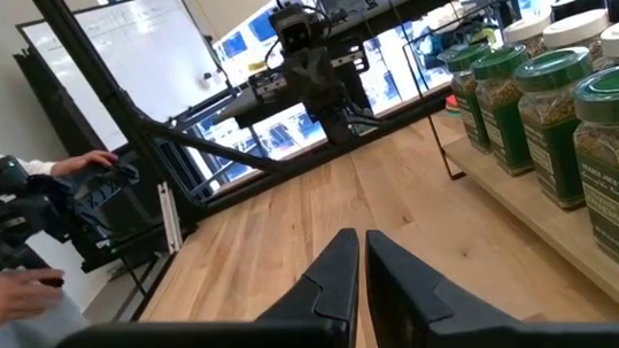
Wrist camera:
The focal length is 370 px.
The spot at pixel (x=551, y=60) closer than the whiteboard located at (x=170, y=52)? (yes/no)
Yes.

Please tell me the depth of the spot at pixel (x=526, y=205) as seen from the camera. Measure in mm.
Roughly 291mm.

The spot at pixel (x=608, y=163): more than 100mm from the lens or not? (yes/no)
Yes.

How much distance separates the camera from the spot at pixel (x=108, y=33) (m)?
Roughly 2.787m.

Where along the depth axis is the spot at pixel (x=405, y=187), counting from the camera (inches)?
Roughly 19.9in.

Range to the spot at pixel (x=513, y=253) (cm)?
Roughly 31.1cm.

